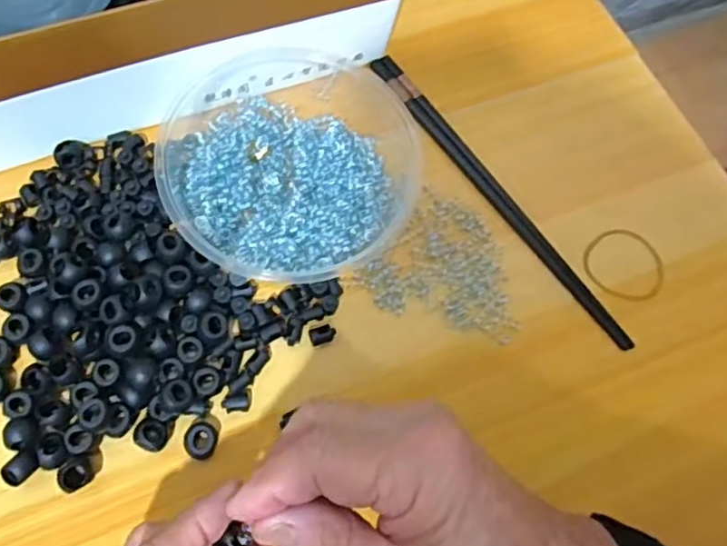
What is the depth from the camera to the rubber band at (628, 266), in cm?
39.5
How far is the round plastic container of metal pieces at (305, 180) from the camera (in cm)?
38.8
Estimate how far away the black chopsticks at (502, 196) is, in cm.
40.5
